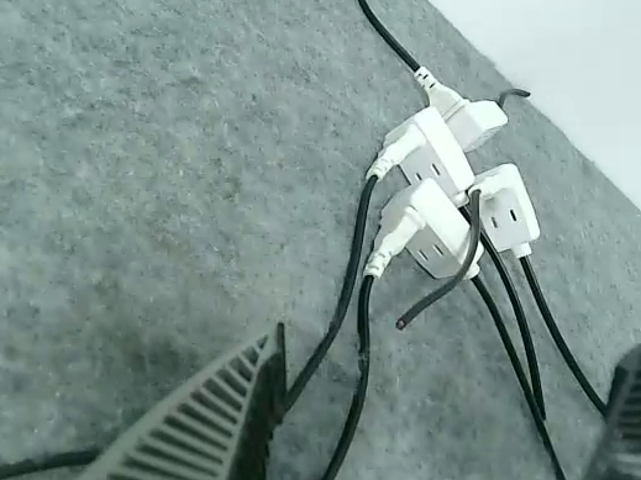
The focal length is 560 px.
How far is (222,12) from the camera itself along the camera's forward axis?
27.1 centimetres

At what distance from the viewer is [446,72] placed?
40.7 cm

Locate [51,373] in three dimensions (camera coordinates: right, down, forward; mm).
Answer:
(-76, 38, 160)

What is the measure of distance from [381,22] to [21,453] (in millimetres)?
322

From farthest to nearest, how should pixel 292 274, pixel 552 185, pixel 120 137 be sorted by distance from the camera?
pixel 552 185 > pixel 292 274 > pixel 120 137

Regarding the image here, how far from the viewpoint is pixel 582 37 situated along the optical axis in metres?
0.444

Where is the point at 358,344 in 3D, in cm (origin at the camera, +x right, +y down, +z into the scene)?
(1.7, 4.6, 24.2)

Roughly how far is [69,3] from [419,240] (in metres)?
0.182

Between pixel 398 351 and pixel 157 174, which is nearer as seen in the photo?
pixel 157 174

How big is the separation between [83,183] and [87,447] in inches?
3.30

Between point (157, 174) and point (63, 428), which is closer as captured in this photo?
point (63, 428)

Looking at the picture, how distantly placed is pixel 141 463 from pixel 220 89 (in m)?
0.195

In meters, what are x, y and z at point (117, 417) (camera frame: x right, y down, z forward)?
(-0.060, 0.053, 0.167)

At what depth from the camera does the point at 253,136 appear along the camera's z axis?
0.251 meters

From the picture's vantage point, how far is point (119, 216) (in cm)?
19.2

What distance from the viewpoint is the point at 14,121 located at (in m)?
0.183

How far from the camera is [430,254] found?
0.284m

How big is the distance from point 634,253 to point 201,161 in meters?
0.447

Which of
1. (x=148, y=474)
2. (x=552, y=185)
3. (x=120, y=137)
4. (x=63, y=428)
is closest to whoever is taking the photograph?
(x=148, y=474)

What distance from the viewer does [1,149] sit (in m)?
0.176

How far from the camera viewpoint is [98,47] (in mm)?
216

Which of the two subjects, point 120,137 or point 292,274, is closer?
point 120,137

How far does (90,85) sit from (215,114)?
2.03 inches
